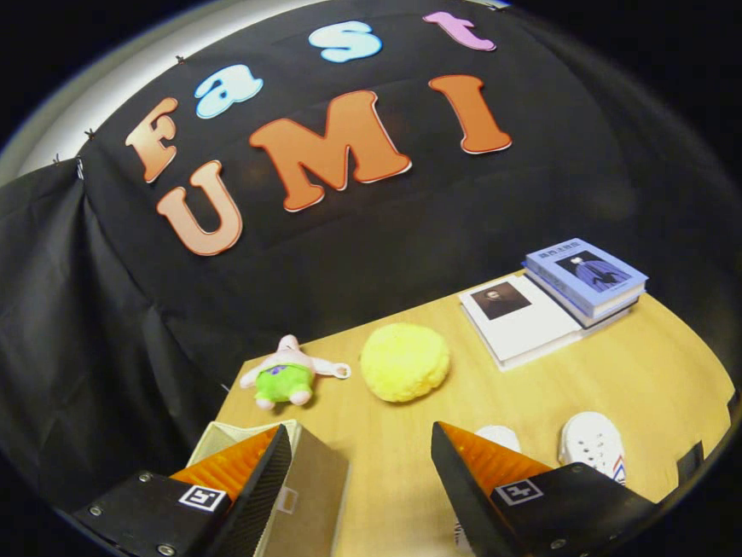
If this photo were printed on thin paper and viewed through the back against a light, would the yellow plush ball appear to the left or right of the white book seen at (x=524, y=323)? right
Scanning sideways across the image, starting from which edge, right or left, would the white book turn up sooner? right
